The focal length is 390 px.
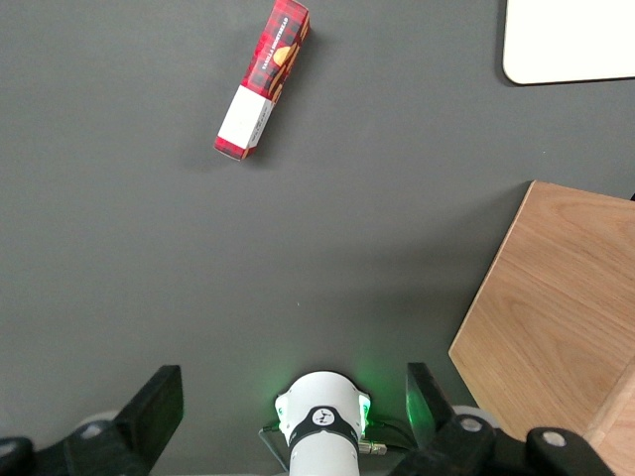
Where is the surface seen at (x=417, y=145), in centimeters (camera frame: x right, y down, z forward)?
(15.7, -15.8, 62.1)

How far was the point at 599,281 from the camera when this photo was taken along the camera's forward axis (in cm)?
44.5

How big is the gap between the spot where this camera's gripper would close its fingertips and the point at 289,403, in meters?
0.62

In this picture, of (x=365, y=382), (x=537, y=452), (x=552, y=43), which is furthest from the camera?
(x=365, y=382)

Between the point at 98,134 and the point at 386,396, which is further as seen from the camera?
the point at 386,396

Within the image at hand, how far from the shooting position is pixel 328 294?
0.69m

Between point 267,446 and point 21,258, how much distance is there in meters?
0.59

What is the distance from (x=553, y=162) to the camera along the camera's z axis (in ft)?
2.07

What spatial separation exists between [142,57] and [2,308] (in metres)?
0.52

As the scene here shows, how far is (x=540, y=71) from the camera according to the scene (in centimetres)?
58.6

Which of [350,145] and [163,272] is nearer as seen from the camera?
[350,145]

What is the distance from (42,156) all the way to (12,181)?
70 mm

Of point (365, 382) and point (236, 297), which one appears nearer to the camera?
point (236, 297)

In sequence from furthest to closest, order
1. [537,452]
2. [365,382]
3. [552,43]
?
[365,382], [552,43], [537,452]

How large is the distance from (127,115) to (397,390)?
2.254 feet

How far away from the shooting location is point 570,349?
456 mm

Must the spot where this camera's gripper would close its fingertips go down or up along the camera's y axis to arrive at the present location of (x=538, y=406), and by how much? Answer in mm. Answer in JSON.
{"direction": "down", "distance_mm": 149}

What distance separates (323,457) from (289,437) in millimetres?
101

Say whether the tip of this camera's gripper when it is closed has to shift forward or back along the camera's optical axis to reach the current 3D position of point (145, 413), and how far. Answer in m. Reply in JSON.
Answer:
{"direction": "back", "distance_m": 0.046}

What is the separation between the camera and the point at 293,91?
595 mm

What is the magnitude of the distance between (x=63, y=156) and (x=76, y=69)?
13.6 centimetres

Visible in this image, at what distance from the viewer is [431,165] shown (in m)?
0.63

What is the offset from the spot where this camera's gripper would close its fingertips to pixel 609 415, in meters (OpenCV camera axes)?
(0.306, 0.122, 0.225)

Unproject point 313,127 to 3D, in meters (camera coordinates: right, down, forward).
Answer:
(-0.012, -0.184, 0.611)

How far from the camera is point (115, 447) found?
97mm

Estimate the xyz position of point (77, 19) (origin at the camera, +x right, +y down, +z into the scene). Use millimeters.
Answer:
(-354, -328, 560)

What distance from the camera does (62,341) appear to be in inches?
28.20
